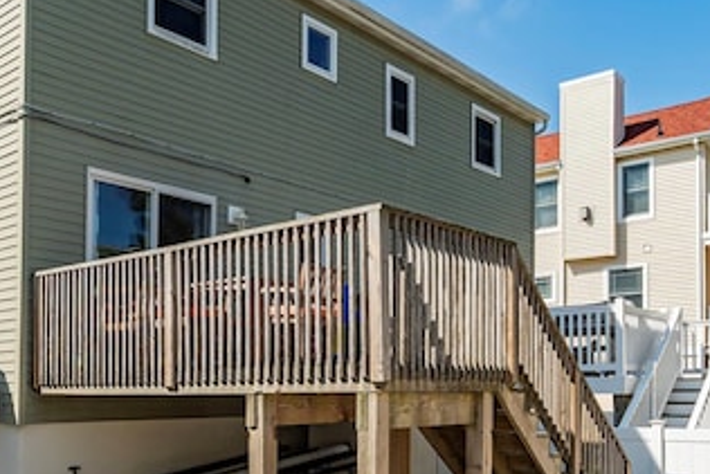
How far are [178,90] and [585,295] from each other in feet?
51.6

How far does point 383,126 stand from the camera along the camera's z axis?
45.1 feet

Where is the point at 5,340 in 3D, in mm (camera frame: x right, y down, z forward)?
(-3660, 1081, 8533)

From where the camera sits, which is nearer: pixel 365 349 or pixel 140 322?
pixel 365 349

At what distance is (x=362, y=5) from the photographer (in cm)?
1302

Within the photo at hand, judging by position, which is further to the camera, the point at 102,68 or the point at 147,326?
the point at 102,68

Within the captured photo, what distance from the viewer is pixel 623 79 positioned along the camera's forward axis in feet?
77.8

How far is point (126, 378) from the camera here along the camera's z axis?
7474mm

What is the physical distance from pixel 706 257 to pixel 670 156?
2649 millimetres

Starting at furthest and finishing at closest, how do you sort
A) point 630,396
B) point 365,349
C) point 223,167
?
point 630,396 > point 223,167 > point 365,349

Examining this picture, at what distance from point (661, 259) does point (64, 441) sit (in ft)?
56.3

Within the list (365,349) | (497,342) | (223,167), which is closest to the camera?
(365,349)

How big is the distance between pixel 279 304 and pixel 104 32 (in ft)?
15.1

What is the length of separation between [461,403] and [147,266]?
2.97 meters

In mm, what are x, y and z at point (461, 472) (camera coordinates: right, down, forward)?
(987, 2223, 8095)

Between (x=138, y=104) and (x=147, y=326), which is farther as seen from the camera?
(x=138, y=104)

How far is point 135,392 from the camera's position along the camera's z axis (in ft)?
24.2

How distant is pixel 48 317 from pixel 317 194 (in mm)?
5016

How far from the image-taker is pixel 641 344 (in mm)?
13872

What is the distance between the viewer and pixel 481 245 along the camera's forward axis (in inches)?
285

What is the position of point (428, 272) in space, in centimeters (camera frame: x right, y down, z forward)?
(54, 27, 651)

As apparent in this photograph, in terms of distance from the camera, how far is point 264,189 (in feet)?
37.4

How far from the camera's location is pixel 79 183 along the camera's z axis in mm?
8931
